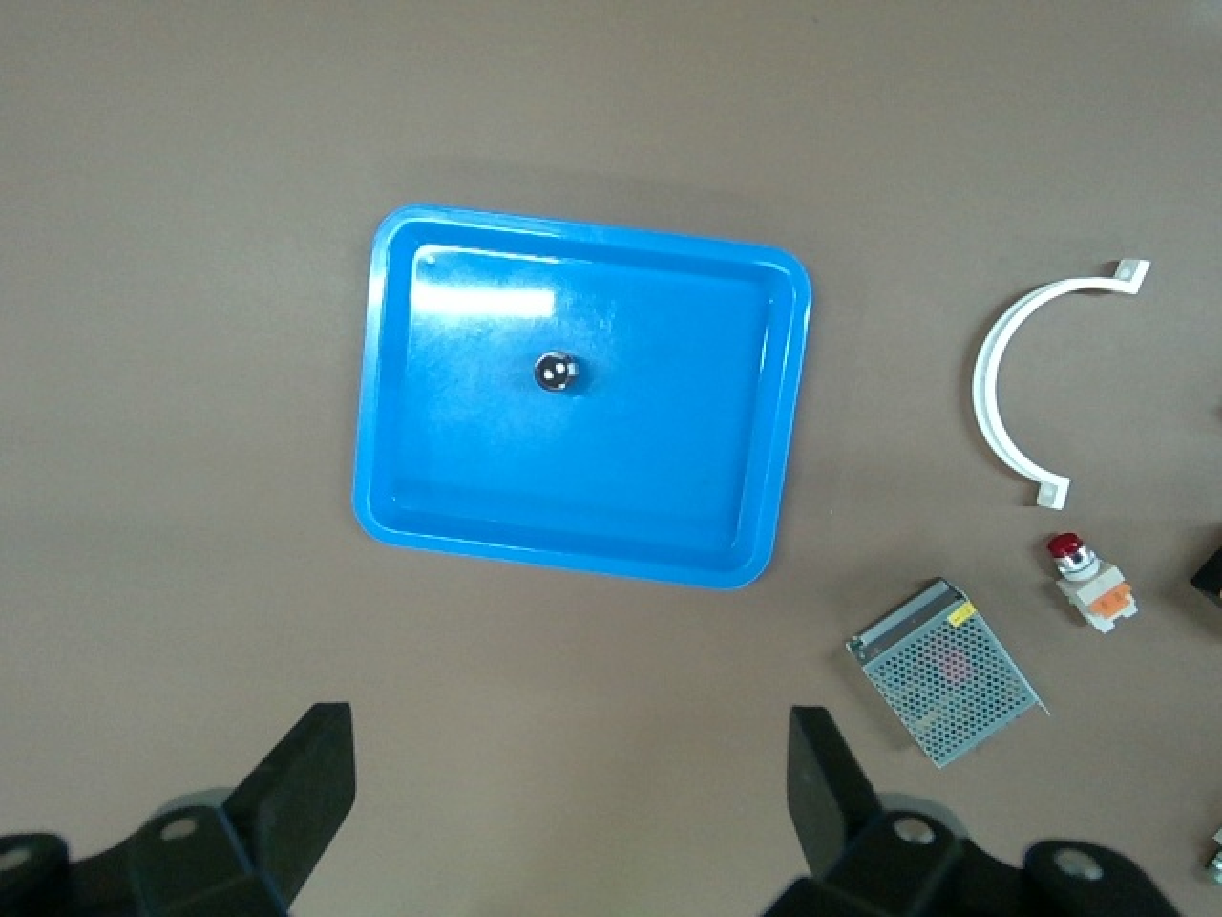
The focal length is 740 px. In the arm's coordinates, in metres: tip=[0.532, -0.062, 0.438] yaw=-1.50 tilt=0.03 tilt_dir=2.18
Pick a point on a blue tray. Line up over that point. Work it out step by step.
Blue tray: at (625, 453)
Where the gripper would land: (617, 488)
Gap right in the image ≈ 0.007 m
Gap up in the image ≈ 0.029 m
Image right, in the arm's axes = (cos(yaw), sin(yaw)) = (cos(-1.50), sin(-1.50)) = (0.071, -0.997)
Image up, in the arm's axes = (-sin(yaw), cos(yaw)) = (0.997, 0.071)
Move = gap right × image right + gap up × image up = 0.007 × (0.071, -0.997) + 0.029 × (0.997, 0.071) = (0.029, -0.005) m
New position = tip + move = (0.532, -0.062) + (0.029, -0.005) = (0.561, -0.067) m
Length of the move = √(0.029² + (-0.005)²) = 0.029 m
Lined up to begin with (within 0.02 m)? 0.029 ≥ 0.02, so no
